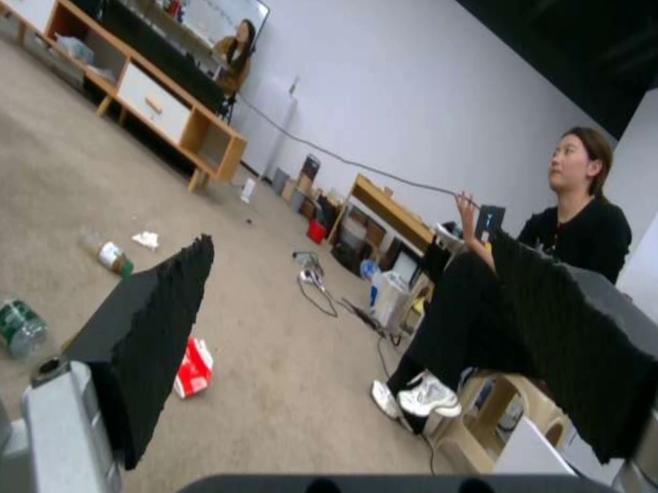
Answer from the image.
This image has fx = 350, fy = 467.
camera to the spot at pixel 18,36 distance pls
233 centimeters
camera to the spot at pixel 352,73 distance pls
498 centimeters
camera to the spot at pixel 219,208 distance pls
232 centimeters
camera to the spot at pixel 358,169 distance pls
510 centimeters
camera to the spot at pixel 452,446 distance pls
149 centimeters
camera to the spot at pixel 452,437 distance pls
144 centimeters
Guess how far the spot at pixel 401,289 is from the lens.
265 centimeters
